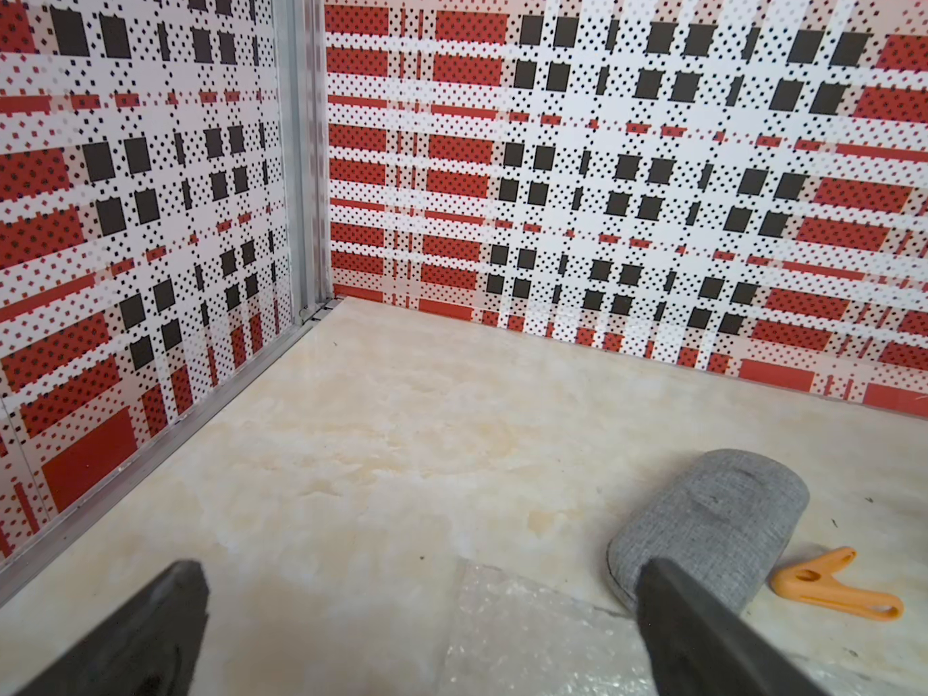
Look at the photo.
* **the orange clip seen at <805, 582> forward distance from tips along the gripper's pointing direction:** 9.9 cm
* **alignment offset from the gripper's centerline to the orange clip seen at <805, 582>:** right by 21.3 cm and down by 14.1 cm
